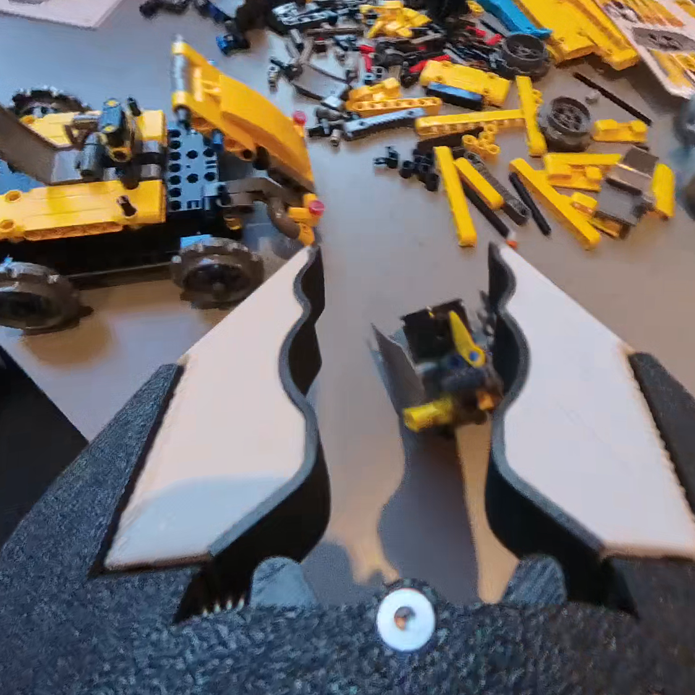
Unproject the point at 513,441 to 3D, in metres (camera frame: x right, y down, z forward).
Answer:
(0.026, 0.014, 0.075)

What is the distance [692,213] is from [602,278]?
0.08 meters

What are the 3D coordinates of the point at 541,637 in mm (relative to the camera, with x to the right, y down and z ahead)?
(20, 29, 51)

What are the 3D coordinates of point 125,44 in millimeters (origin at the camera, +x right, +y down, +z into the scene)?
(-146, -207, 340)

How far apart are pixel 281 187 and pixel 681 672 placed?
0.23 m

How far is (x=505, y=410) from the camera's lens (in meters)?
0.08

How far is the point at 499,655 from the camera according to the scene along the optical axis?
0.166 ft

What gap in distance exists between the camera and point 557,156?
0.910 ft

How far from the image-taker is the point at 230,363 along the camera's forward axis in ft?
0.31

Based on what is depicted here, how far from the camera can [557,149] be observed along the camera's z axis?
28.8 centimetres

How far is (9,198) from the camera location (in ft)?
0.77

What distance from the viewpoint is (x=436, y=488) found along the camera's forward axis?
0.21m

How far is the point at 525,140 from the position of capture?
29.3 centimetres

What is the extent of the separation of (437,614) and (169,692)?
0.086ft

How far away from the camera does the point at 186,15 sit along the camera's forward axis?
1.159ft
